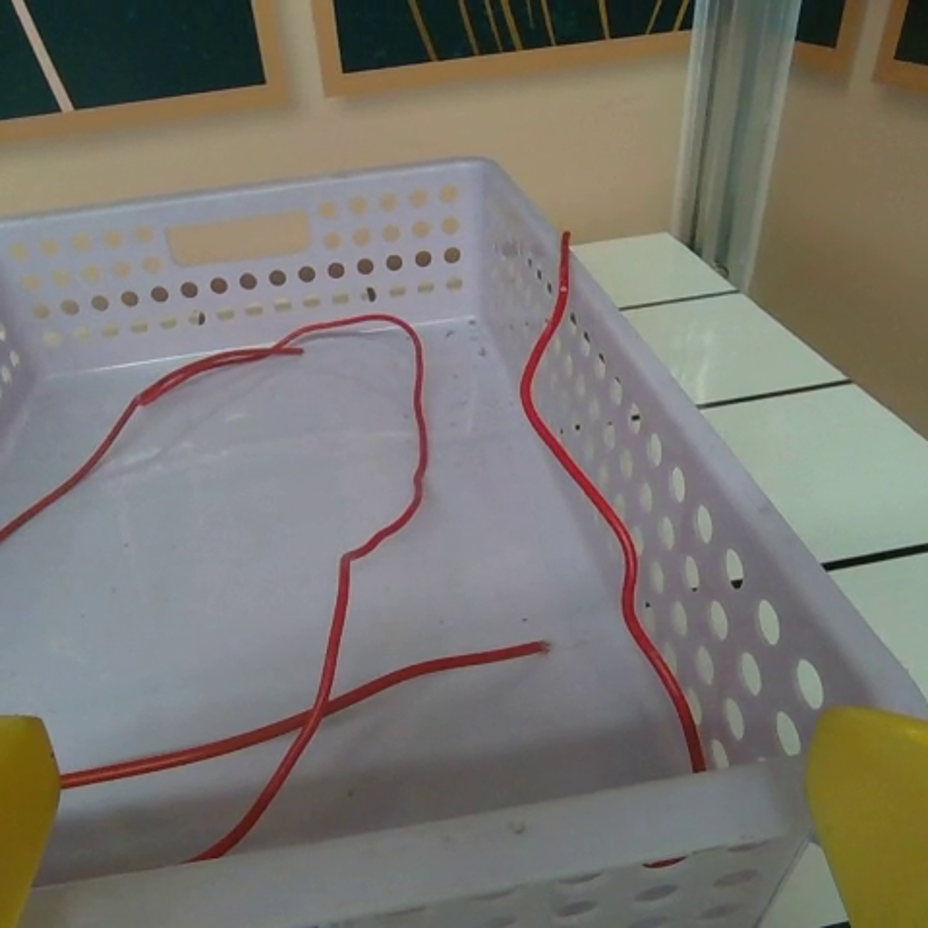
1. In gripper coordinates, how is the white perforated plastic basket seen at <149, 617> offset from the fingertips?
Left: 0.090 m, then down: 0.083 m, then forward: 0.135 m
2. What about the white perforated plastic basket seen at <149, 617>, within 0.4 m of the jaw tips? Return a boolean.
True
